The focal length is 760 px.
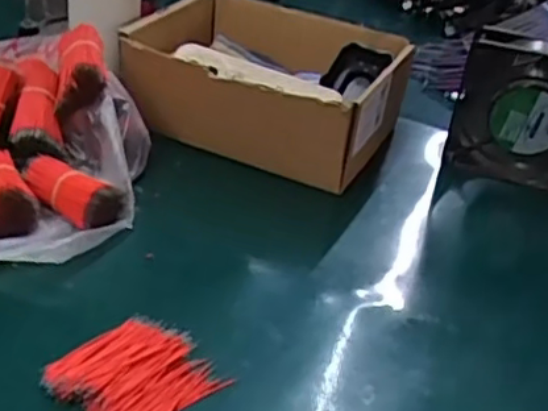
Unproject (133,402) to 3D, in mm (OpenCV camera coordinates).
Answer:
(-74, 103, 398)

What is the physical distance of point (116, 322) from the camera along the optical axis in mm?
462

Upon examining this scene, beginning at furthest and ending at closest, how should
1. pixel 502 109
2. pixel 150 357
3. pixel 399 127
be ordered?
pixel 399 127 → pixel 502 109 → pixel 150 357

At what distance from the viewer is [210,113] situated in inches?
24.32

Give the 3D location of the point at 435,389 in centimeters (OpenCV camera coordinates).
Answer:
(9.1, 10.4, 43.5)

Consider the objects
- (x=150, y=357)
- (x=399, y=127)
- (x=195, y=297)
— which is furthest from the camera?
(x=399, y=127)

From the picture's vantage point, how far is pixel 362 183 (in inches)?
24.83

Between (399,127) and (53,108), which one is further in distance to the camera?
(399,127)

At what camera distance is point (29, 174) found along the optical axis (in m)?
0.539

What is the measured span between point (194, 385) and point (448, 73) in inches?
21.00

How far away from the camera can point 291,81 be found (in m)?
0.658

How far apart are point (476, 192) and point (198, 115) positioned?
0.247m

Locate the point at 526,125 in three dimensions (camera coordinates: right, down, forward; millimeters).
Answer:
(209, -66, 632)

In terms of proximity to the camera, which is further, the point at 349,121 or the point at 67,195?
the point at 349,121

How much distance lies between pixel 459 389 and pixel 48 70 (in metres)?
0.374

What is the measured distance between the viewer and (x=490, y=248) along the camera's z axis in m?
0.614

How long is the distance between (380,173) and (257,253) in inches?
6.97

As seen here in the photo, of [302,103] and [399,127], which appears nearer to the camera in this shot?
[302,103]

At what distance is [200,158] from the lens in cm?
64.9

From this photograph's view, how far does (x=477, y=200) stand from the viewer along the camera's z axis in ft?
2.133

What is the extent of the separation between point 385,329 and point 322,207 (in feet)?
0.528

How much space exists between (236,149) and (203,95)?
5.5cm

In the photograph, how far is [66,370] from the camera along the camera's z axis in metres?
0.409
